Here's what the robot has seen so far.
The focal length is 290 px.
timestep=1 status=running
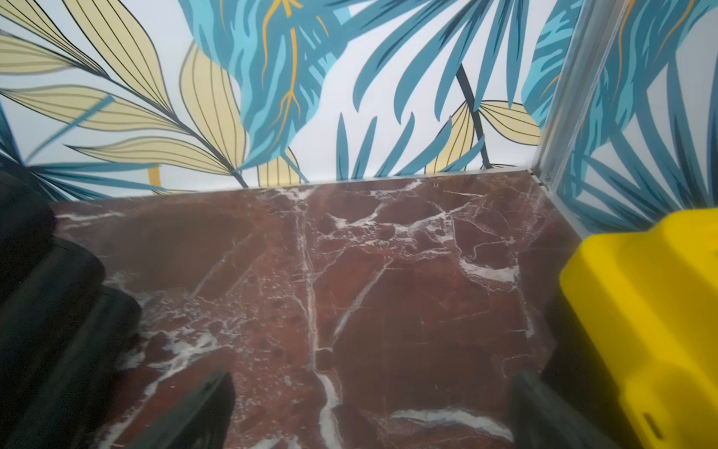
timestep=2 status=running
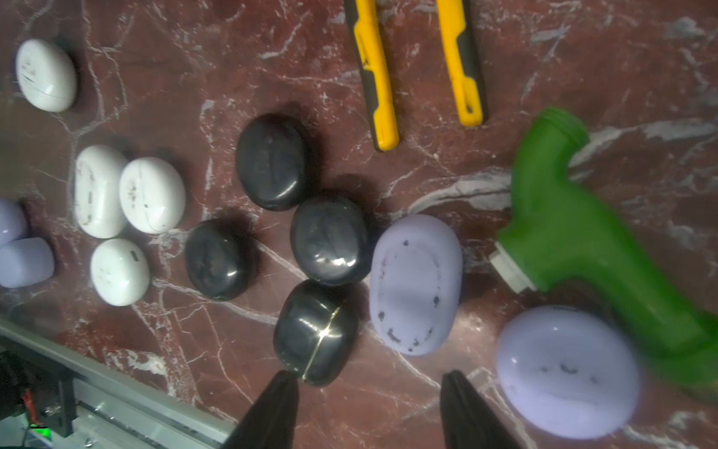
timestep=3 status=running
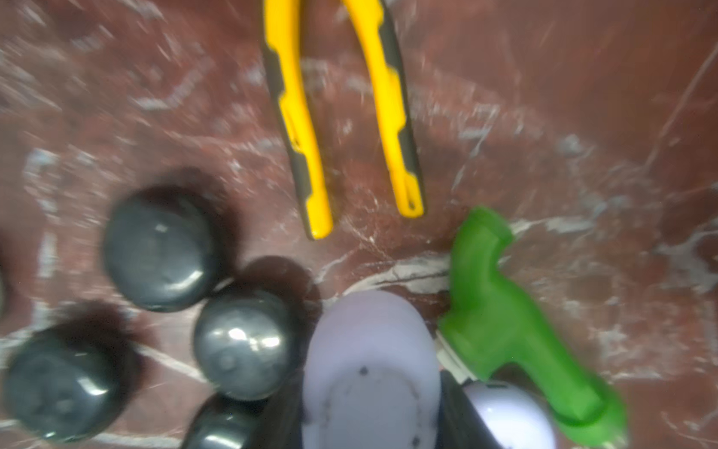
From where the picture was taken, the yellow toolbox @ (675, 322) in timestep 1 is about 11 cm away.
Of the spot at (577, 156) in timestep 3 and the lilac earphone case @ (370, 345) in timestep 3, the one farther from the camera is the spot at (577, 156) in timestep 3.
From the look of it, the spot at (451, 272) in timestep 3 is 12 cm from the camera.
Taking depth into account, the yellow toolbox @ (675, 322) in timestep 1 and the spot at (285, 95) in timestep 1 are 46 cm apart.
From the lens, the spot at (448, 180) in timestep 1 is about 47 cm away.
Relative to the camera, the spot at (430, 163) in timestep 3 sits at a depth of 13 cm.
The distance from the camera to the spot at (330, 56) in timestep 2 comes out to 15 cm.
